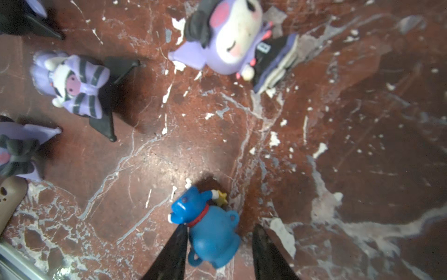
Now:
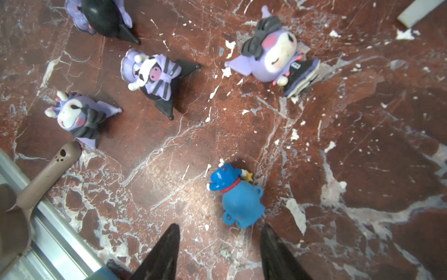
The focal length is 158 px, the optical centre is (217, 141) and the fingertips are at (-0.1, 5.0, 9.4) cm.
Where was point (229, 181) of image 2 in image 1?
[195, 212]
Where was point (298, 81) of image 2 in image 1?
[268, 72]
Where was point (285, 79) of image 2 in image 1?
[251, 70]
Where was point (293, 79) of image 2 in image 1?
[261, 70]
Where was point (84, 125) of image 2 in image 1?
[9, 160]
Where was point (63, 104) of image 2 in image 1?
out of view
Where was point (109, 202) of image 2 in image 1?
[71, 238]
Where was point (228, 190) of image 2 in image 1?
[194, 224]
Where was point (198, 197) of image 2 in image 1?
[167, 226]
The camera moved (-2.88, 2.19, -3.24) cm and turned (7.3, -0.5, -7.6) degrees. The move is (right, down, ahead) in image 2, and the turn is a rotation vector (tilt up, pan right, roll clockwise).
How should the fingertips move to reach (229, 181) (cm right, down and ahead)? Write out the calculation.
In image 1: (195, 212)
Lens distortion: small
With the camera's turn undone = (195, 212) rotated by (-7.3, 0.5, 7.6) degrees = (184, 234)
Shift in y = 234 − 181 = 53 px
Pixels from centre = 234 − 141 = 93 px
Depth = (focal length × move down − pixels from centre × move ahead) ÷ shift = (158 × 2.19 − 93 × (-3.24)) ÷ 53 = (346.02 − (-301.32)) ÷ 53 = 647.34 ÷ 53 = 12.2 cm
Right of the camera ≈ 0.9 cm
Down from the camera ≈ 2.9 cm
From the fingertips = (right, down, depth) − fingertips = (0.9, 2.9, 12.2) − (-0.1, 5.0, 9.4) = (1.0, -2.1, 2.8) cm
Between the fingers? no
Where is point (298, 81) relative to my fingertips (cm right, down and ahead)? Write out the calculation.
In image 1: (268, 72)
Lens distortion: small
With the camera's turn undone = (268, 72) rotated by (-7.3, 0.5, 7.6) degrees = (274, 102)
Shift in x = 274 − 298 = -24 px
Pixels from centre = 274 − 217 = 57 px
Depth = (focal length × move right − pixels from centre × move ahead) ÷ shift = (158 × (-2.88) − 57 × (-3.24)) ÷ (-24) = (-455.04 − (-184.68)) ÷ (-24) = -270.36 ÷ (-24) = 11.3 cm
Right of the camera ≈ 5.9 cm
Down from the camera ≈ -4.0 cm
From the fingertips = (right, down, depth) − fingertips = (5.9, -4.0, 11.3) − (-0.1, 5.0, 9.4) = (6.0, -9.0, 1.9) cm
Between the fingers? no
